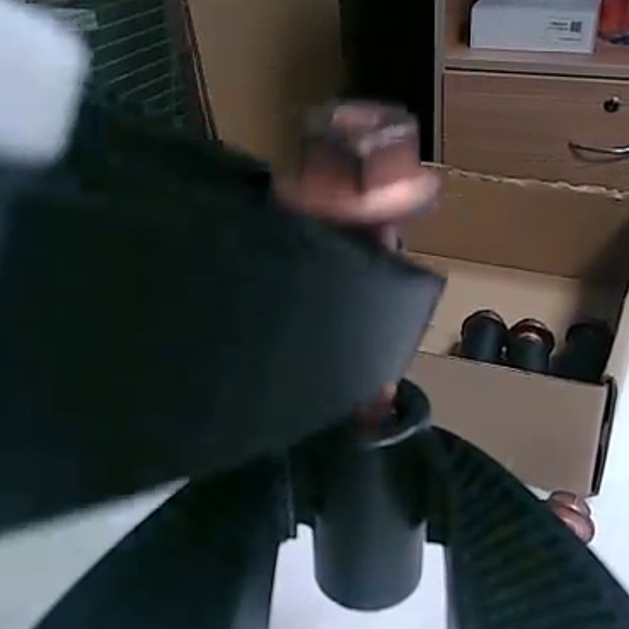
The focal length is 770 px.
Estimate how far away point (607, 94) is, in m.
1.096
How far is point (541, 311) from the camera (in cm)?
37.3
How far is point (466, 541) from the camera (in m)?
0.102
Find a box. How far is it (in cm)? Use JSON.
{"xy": [507, 23], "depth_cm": 116.0}
